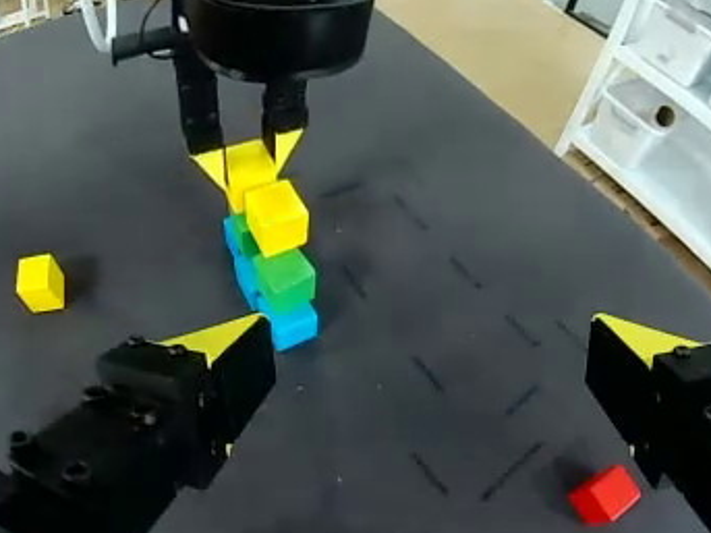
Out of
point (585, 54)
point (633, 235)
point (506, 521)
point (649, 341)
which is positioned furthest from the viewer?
point (585, 54)

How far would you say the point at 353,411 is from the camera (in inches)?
10.99

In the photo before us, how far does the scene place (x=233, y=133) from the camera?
1.377ft

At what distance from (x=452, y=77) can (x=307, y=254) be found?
0.346 metres

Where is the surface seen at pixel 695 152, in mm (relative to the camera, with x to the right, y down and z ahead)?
(1428, -423, 1404)

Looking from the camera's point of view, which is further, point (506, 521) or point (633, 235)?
point (633, 235)

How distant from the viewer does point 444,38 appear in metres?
2.138

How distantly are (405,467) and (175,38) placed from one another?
0.273 m

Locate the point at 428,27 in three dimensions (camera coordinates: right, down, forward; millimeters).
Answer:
(379, -1346, 2202)

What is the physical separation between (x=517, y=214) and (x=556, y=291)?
91mm

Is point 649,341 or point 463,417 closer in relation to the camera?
point 649,341

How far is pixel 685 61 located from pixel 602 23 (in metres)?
2.113

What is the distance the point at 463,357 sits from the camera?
1.012 ft

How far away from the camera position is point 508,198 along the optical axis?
1.351 feet

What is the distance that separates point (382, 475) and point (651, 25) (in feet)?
4.966

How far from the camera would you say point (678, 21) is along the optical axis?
3.068 ft

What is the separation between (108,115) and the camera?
411 mm

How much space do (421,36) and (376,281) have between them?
220.8 cm

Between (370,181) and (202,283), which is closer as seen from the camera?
(202,283)

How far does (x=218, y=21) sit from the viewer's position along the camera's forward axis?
118 mm

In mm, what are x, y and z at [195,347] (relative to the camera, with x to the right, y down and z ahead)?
(-35, 19, 91)

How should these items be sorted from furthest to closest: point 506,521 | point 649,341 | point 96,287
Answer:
point 96,287
point 506,521
point 649,341

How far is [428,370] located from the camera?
30.1 cm
